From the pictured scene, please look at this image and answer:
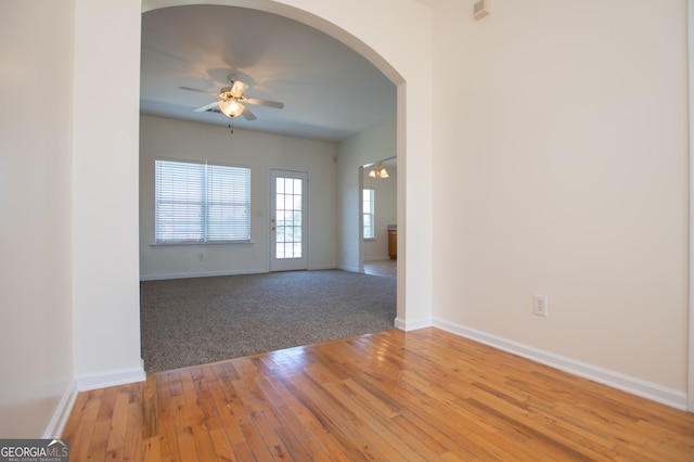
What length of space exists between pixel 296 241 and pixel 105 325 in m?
5.24

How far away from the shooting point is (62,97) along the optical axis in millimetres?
1547

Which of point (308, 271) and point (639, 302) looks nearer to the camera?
point (639, 302)

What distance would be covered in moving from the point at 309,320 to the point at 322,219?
424cm

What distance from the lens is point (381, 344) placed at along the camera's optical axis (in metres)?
2.44

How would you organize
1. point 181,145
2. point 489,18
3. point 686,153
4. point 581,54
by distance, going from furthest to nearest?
point 181,145, point 489,18, point 581,54, point 686,153

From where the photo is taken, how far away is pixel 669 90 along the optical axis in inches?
63.3

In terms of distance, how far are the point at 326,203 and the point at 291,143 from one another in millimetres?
1430

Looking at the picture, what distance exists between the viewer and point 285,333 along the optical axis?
2705 millimetres

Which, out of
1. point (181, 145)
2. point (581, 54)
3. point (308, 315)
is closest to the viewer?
point (581, 54)

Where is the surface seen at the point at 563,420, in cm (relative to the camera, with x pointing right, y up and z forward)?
(93, -82, 146)

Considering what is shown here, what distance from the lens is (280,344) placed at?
2.45 meters

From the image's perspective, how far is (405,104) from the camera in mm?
2801

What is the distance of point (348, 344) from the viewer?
8.00 ft

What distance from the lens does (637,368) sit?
171 cm

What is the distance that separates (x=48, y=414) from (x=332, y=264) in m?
6.11

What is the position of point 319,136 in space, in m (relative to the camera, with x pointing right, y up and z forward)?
(-0.56, 1.91, 6.79)

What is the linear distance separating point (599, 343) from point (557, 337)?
217mm

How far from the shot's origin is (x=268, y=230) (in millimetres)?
6652

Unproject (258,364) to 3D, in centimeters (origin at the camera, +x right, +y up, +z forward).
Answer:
(-54, -82, 207)

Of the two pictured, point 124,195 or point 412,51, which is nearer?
point 124,195

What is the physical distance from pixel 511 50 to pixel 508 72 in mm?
138

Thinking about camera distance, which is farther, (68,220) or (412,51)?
(412,51)
